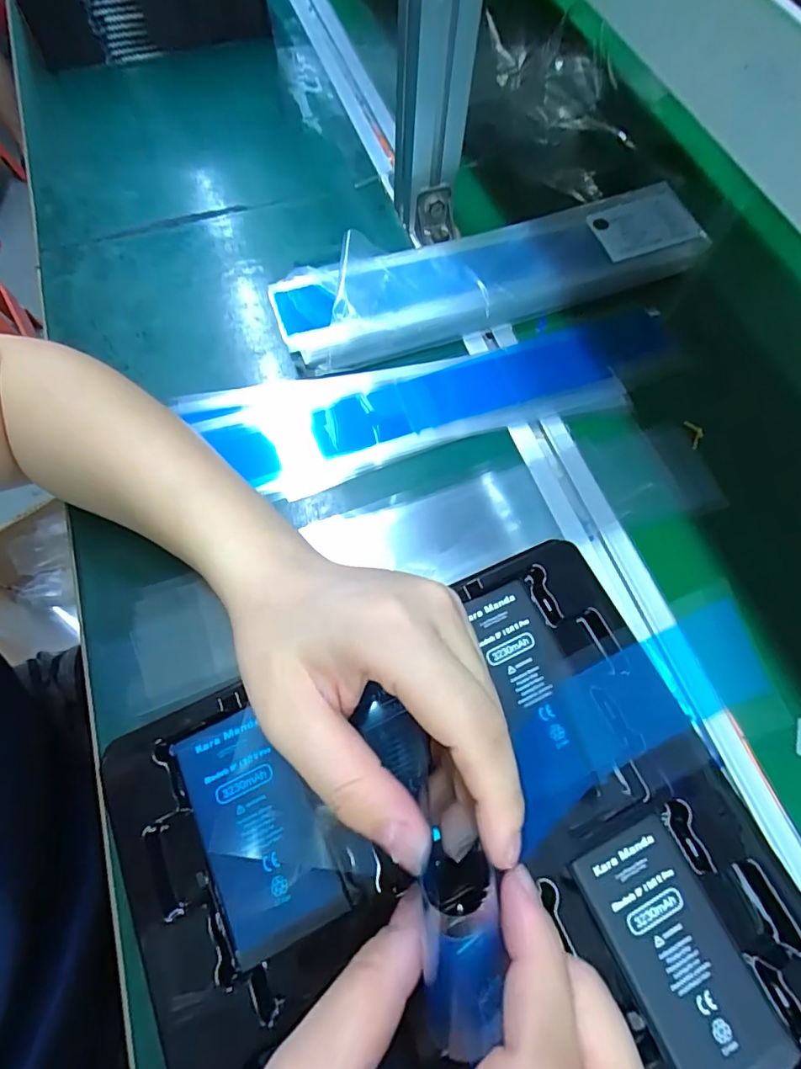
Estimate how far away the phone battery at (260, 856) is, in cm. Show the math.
Endpoints: (219, 721), (295, 942)
Actual size ≈ 9.3 cm
Size in the image = √((295 − 219)² + (942 − 721)²) = 234 px
Focal length ≈ 500 px
Distance = focal length × actual size / size in the image = 500 × 9.3 / 234 = 19.9 cm
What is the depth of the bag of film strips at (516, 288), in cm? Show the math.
Endpoints: (279, 322), (684, 204)
Actual size ≈ 32.8 cm
Size in the image = √((684 − 279)² + (322 − 204)²) = 422 px
Distance = focal length × actual size / size in the image = 500 × 32.8 / 422 = 38.9 cm
